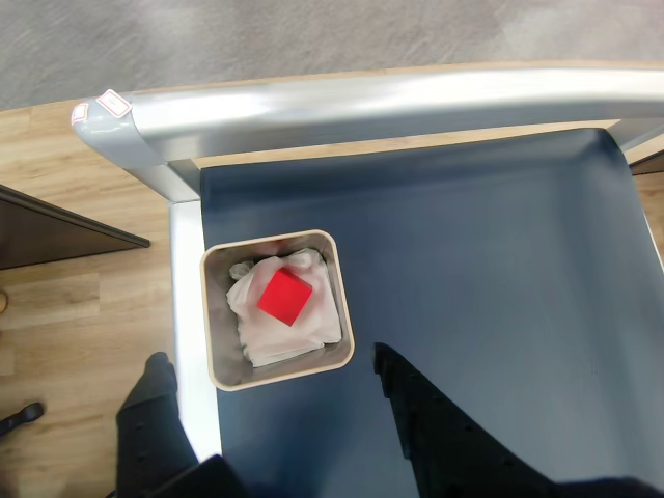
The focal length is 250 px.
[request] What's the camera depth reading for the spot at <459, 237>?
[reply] 22.2cm.
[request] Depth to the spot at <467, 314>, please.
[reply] 21.2cm.
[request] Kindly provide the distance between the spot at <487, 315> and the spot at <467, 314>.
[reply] 1.7cm.
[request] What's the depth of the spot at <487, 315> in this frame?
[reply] 21.2cm.
